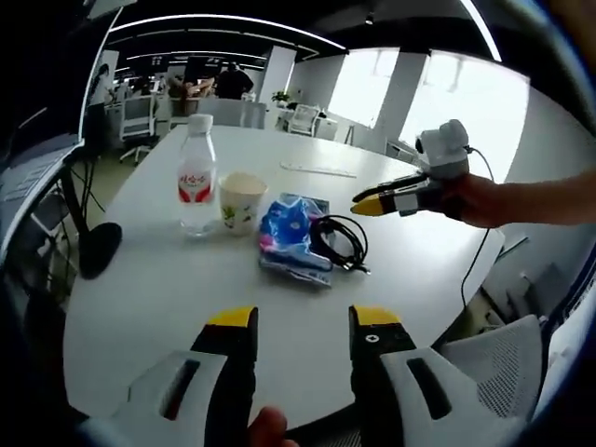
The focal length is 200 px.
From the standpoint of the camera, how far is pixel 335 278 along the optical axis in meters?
0.276

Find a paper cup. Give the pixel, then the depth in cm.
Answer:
(240, 200), 25.3 cm

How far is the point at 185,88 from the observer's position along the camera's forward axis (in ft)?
5.130

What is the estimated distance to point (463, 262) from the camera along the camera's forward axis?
16.44 inches

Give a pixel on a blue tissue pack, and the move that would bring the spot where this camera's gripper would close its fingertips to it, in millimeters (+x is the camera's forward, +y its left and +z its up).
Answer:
(286, 235), offset (177, 24, 30)

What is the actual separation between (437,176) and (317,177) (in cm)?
41.5

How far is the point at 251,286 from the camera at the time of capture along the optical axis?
230 mm

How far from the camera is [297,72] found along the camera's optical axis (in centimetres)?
486.1

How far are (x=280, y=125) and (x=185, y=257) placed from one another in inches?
147.17

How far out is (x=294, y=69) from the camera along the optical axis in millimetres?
4803

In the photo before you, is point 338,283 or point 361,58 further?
point 361,58

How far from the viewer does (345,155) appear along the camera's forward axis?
0.970 m

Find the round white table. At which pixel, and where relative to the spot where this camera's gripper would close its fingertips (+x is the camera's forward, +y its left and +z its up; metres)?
[168,297], offset (0.052, 0.155, -0.037)

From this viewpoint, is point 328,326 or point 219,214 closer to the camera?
point 328,326

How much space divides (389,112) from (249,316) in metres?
3.590

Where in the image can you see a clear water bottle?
(195, 177)

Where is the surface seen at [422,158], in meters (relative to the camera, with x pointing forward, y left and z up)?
(0.223, -0.161, 0.086)

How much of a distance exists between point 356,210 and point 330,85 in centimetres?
513.4

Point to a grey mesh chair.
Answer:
[503,364]

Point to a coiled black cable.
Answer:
(337, 240)

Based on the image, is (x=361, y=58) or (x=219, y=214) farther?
(x=361, y=58)

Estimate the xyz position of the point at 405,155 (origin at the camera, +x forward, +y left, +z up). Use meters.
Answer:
(2.316, -1.382, 0.897)

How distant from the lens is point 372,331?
8.1 cm
